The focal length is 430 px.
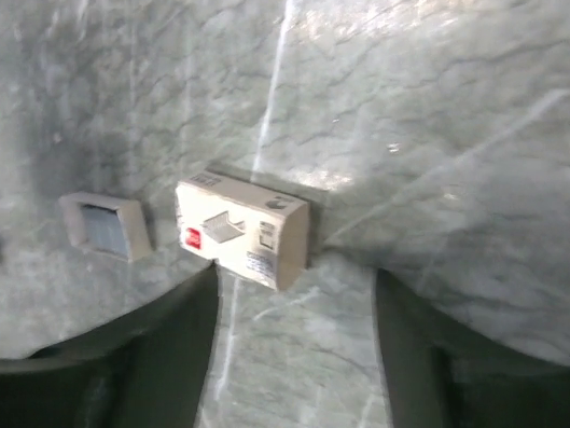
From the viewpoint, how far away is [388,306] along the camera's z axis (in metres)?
0.12

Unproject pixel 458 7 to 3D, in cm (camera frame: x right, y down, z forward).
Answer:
(4.5, -5.4, 10.8)

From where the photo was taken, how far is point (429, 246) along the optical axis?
0.13 meters

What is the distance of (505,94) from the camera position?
108 millimetres

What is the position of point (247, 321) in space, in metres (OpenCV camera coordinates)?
(-0.018, 0.051, 0.202)

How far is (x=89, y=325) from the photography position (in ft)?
1.02

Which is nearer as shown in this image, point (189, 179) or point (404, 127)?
point (404, 127)

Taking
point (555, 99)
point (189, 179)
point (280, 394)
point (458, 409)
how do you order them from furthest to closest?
1. point (280, 394)
2. point (189, 179)
3. point (555, 99)
4. point (458, 409)

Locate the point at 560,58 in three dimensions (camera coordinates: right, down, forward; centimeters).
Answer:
(6.6, -3.7, 9.8)

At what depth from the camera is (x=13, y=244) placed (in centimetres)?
34.3

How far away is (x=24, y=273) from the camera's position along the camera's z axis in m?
0.35

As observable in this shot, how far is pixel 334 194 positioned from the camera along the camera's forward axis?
0.491 ft

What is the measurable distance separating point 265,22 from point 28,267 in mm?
298

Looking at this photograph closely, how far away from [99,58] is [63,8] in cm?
3.1

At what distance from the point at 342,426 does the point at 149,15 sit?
193mm

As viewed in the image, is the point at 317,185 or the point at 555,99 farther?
the point at 317,185

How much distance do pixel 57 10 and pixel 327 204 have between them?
0.16 metres

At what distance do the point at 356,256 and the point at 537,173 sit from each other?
66 millimetres

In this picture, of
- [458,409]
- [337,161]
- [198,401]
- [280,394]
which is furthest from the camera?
[280,394]

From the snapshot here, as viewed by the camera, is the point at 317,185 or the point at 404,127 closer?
the point at 404,127

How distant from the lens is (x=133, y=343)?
0.08 m

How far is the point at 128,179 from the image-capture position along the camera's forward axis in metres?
0.22
